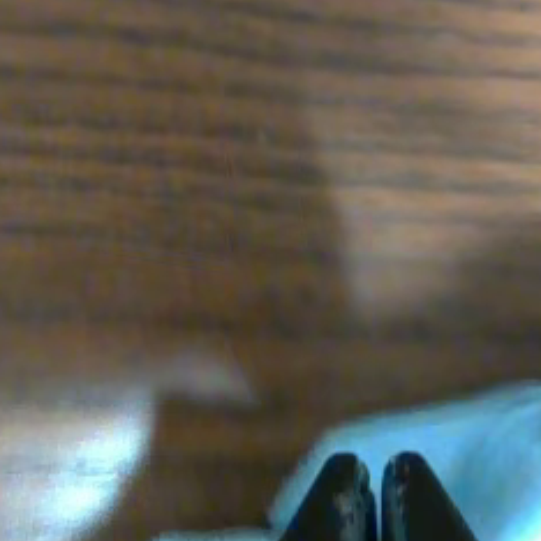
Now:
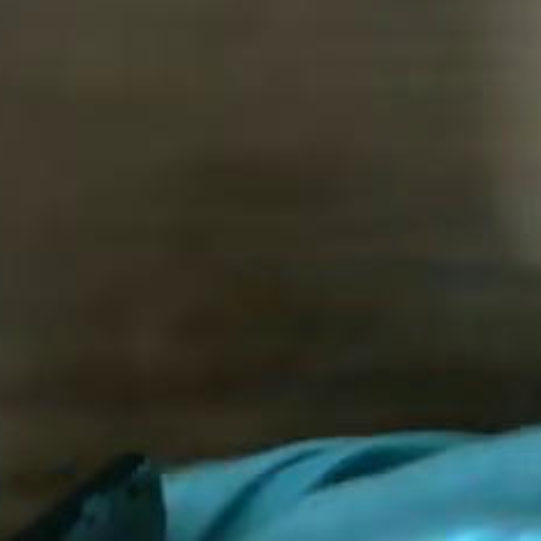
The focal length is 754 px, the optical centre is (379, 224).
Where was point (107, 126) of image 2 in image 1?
[349, 70]
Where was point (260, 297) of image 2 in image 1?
[463, 244]
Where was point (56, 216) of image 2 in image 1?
[295, 153]
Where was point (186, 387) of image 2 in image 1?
[390, 325]
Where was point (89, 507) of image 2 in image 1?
on the gripper
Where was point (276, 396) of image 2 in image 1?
[466, 338]
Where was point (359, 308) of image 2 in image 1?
out of view
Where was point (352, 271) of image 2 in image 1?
out of view
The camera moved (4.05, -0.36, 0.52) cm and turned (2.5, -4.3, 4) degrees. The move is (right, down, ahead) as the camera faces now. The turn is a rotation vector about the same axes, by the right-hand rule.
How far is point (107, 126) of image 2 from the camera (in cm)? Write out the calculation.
Match in image 1: (349, 70)
Lens distortion: small
Without the rotation = (349, 70) rotated by (-2.5, 4.3, -4) degrees = (396, 105)
Parallax in x = 396 − 107 = 289 px
Pixels from centre = 396 − 379 = 17 px
Depth = (focal length × move right − pixels from centre × move ahead) ÷ parallax = (754 × 4.05 − 17 × 0.52) ÷ 289 = (3053.7 − 8.84) ÷ 289 = 3044.86 ÷ 289 = 10.5 cm
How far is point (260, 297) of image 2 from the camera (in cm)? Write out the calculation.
Match in image 1: (463, 244)
Lens distortion: small
Without the rotation = (463, 244) rotated by (-2.5, 4.3, -4) degrees = (523, 269)
Parallax in x = 523 − 260 = 263 px
Pixels from centre = 523 − 379 = 144 px
Depth = (focal length × move right − pixels from centre × move ahead) ÷ parallax = (754 × 4.05 − 144 × 0.52) ÷ 263 = (3053.7 − 74.88) ÷ 263 = 2978.82 ÷ 263 = 11.3 cm
